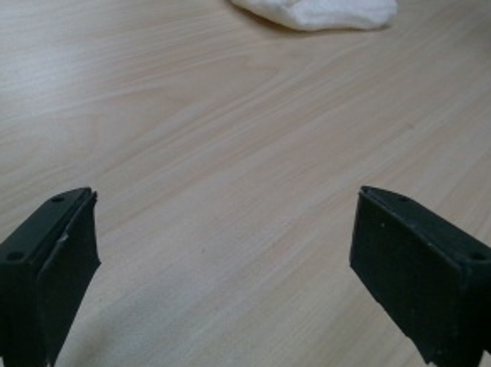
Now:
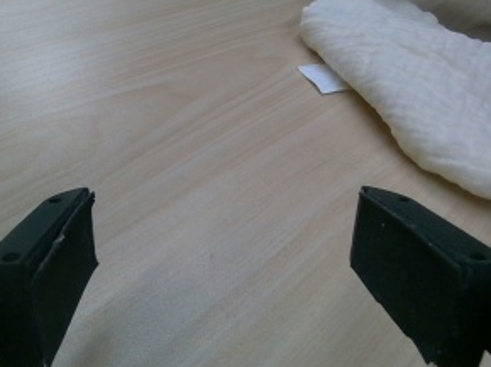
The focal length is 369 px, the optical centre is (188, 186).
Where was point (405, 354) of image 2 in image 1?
[387, 346]
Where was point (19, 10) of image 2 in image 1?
[20, 14]
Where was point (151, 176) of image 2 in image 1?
[146, 174]
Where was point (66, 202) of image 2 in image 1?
on the gripper
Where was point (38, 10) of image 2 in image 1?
[38, 14]
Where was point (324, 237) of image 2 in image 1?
[311, 236]
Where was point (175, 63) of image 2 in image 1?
[171, 68]
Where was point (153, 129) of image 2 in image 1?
[149, 130]
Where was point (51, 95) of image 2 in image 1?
[50, 95]
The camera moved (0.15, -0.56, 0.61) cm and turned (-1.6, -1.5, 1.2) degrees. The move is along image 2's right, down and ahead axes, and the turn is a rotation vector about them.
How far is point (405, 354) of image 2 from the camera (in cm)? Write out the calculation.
Same point in image 1: (387, 346)
Lens distortion: small
Without the rotation = (387, 346) rotated by (1.6, 1.5, -1.2) degrees = (400, 332)
Parallax in y = 332 - 354 = -22 px
Pixels from centre = 332 - 186 = 146 px
Depth = (focal length × move down - pixels from centre × move ahead) / parallax = (369 × (-0.56) - 146 × 0.61) / (-22) = (-206.64 - 89.06) / (-22) = -295.7 / (-22) = 13.4 cm
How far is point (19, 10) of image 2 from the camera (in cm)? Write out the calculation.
Same point in image 1: (20, 14)
Lens distortion: small
Without the rotation = (20, 14) rotated by (1.6, 1.5, -1.2) degrees = (26, 7)
Parallax in x = 26 - 19 = 7 px, too small to triangulate
Estimated depth ≈ 23.7 cm
